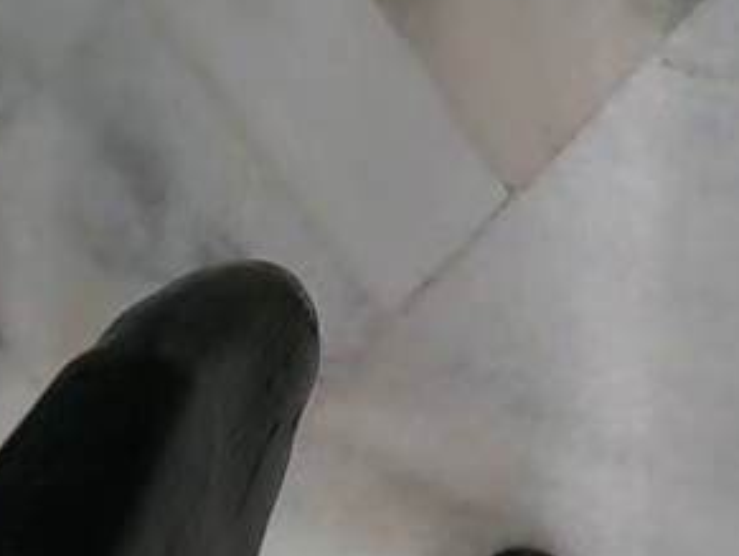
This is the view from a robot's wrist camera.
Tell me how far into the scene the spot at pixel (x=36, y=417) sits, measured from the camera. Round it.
about 7 centimeters

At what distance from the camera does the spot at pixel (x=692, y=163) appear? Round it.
about 64 centimeters

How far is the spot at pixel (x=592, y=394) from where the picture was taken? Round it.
about 64 centimeters

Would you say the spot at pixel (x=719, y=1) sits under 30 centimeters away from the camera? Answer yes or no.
no

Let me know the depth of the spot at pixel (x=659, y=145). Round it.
about 64 centimeters

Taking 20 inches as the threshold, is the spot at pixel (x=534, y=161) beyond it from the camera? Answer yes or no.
yes

